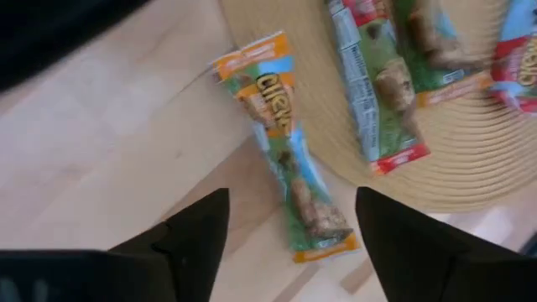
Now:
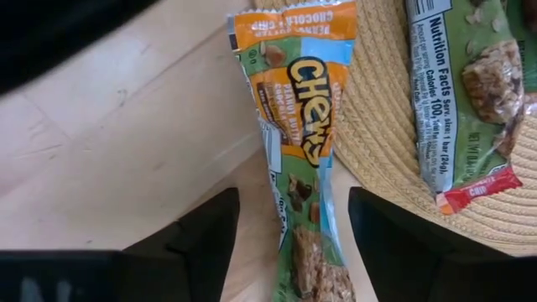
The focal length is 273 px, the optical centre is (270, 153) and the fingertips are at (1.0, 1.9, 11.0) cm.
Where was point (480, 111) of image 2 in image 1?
[390, 104]
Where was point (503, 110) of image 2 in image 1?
[401, 101]
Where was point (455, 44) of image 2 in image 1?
[368, 62]
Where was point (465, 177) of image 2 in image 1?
[387, 149]
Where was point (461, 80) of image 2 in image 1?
[376, 84]
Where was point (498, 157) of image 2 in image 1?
[407, 133]
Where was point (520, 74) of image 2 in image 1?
[409, 78]
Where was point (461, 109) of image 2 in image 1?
[380, 103]
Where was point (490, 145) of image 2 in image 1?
[399, 125]
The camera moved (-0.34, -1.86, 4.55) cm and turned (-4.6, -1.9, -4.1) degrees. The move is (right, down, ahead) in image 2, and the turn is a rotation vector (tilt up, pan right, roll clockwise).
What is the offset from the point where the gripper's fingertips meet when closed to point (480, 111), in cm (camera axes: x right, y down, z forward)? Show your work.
Match in image 1: (390, 104)
Lens distortion: small
Without the rotation = (390, 104) rotated by (4.6, 1.9, 4.1) degrees = (407, 89)
Shift in x = 407 - 480 = -73 px
Pixels from centre = 407 - 270 = 137 px
Depth = (focal length × move right - pixels from centre × move ahead) / shift = (273 × (-0.34) - 137 × 4.55) / (-73) = (-92.82 - 623.35) / (-73) = -716.17 / (-73) = 9.8 cm
Right of the camera ≈ 7.7 cm
Down from the camera ≈ -1.5 cm
Offset = (right, down, depth) - fingertips = (7.7, -1.5, 9.8) - (1.0, 1.9, 11.0) = (6.7, -3.4, -1.2) cm
Would the fingertips close on that exact spot? no
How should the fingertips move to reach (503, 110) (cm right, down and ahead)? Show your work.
Match in image 1: (401, 101)
Lens distortion: small
Without the rotation = (401, 101) rotated by (4.6, 1.9, 4.1) degrees = (419, 87)
Shift in x = 419 - 503 = -84 px
Pixels from centre = 419 - 270 = 149 px
Depth = (focal length × move right - pixels from centre × move ahead) / shift = (273 × (-0.34) - 149 × 4.55) / (-84) = (-92.82 - 677.95) / (-84) = -770.77 / (-84) = 9.2 cm
Right of the camera ≈ 8.0 cm
Down from the camera ≈ -1.5 cm
Offset = (right, down, depth) - fingertips = (8.0, -1.5, 9.2) - (1.0, 1.9, 11.0) = (7.0, -3.4, -1.8) cm
Would the fingertips close on that exact spot? no
